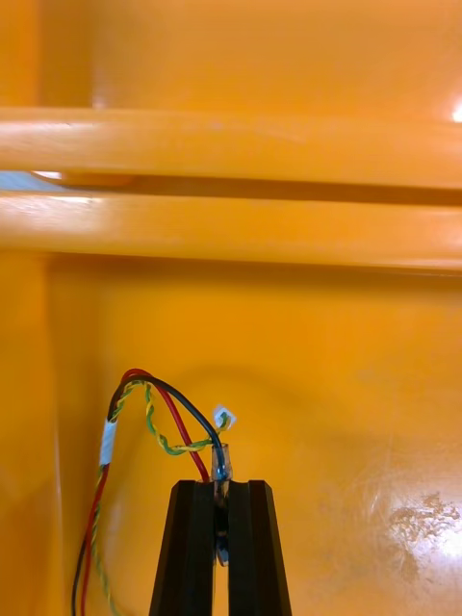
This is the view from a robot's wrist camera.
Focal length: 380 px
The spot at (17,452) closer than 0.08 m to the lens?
Nope

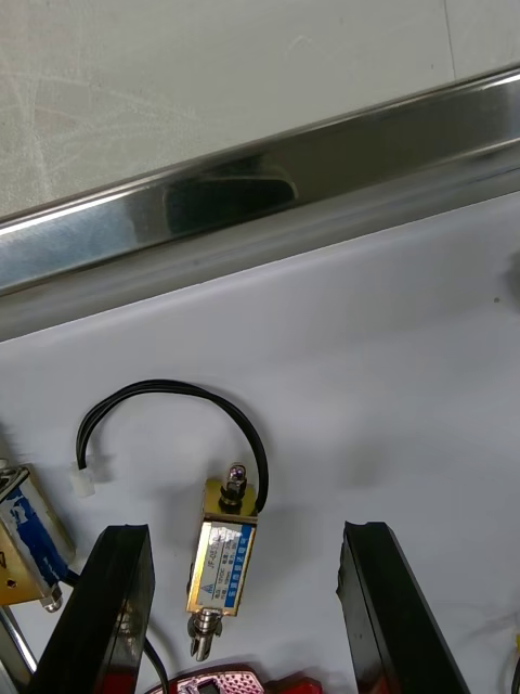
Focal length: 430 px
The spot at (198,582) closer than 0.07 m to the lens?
Nope

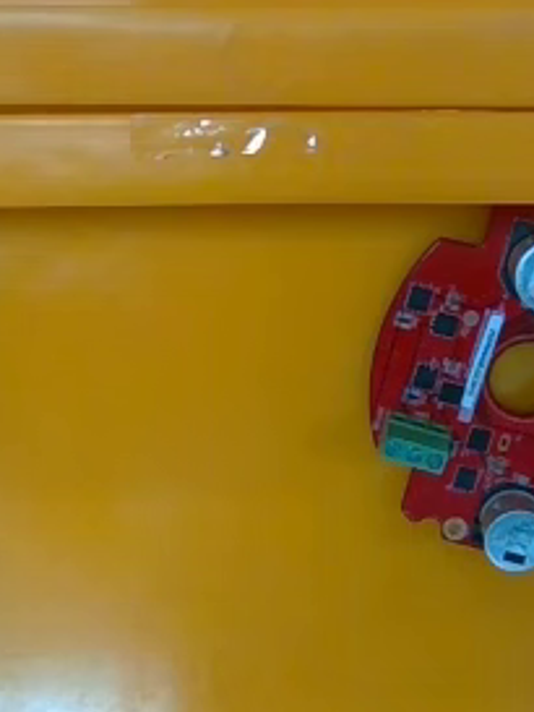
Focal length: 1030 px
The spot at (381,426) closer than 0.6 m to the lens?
Yep

